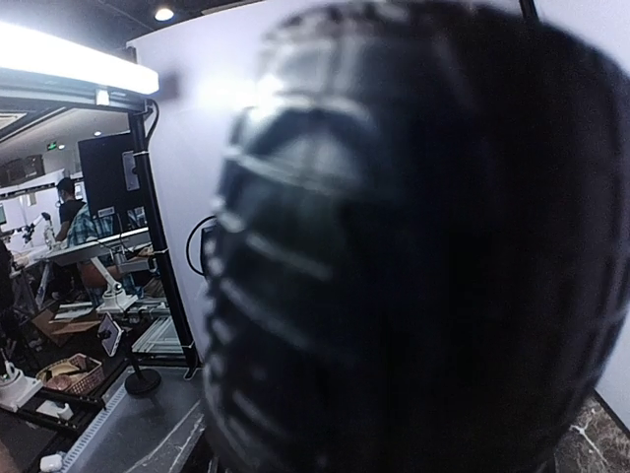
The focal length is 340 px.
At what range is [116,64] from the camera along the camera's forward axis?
49.2 cm

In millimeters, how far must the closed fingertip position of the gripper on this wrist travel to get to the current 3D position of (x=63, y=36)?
555

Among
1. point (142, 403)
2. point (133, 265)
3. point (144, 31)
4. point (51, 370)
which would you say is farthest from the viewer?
point (144, 31)

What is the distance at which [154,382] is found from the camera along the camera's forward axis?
812 mm

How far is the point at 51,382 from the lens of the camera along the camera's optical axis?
3.258 feet

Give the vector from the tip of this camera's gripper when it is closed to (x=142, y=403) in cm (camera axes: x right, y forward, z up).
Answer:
(-43.0, 64.7, -38.4)

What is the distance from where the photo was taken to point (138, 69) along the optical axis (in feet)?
1.841

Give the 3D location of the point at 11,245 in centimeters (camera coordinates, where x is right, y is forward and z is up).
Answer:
(-302.9, 254.9, -8.8)

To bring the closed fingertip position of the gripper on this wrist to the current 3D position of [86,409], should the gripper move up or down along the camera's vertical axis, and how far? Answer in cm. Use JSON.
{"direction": "down", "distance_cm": 41.9}

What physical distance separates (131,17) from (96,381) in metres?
3.078

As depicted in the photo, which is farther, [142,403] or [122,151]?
[122,151]

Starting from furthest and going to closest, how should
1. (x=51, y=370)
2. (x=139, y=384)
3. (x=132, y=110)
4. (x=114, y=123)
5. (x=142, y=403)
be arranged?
(x=114, y=123) > (x=51, y=370) > (x=139, y=384) > (x=142, y=403) > (x=132, y=110)

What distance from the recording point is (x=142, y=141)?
744mm

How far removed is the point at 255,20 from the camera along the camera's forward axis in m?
0.668

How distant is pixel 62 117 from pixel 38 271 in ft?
7.953

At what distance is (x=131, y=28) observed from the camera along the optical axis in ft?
8.543

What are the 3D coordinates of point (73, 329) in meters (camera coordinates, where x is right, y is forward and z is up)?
(-1.917, 2.256, -0.760)

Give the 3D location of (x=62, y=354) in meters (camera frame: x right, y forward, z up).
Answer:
(-1.995, 2.154, -0.957)

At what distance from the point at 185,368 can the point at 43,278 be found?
3.017m

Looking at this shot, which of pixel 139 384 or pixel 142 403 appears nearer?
pixel 142 403

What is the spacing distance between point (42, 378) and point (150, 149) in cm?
108.9

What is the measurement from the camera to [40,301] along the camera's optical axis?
105.07 inches

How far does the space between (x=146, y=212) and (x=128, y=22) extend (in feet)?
9.710

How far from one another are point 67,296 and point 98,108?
332.9 centimetres

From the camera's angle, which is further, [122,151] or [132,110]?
[122,151]

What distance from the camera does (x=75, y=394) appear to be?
29.19 inches
